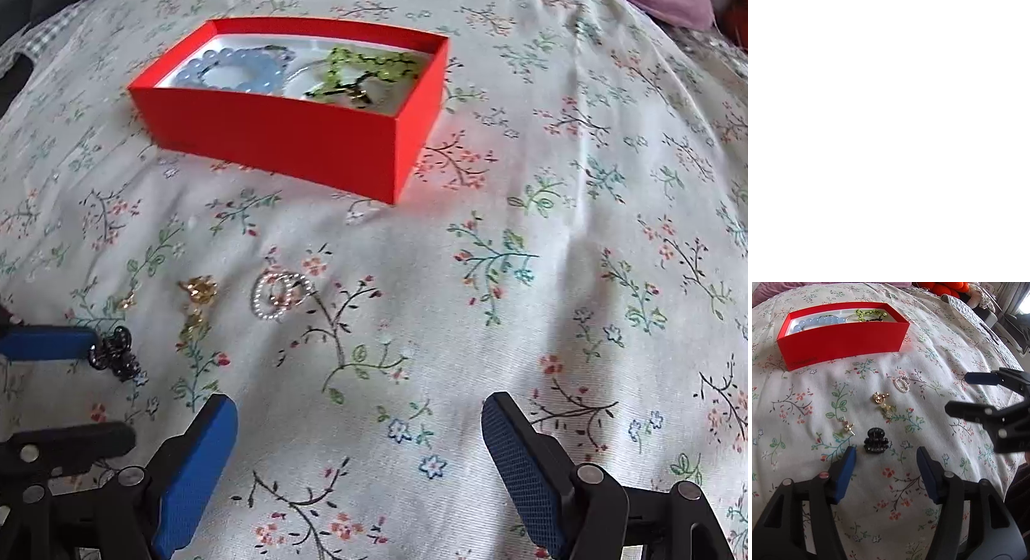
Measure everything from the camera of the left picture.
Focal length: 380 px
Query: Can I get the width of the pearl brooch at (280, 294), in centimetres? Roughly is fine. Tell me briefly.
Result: About 3 centimetres.
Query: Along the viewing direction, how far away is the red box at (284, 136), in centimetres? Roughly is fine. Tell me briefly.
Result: Its depth is about 18 centimetres.
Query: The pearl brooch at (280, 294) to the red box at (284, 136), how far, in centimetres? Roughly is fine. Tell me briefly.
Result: I'd say 8 centimetres.
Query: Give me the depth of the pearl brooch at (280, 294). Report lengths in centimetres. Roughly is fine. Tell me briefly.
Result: Around 17 centimetres.
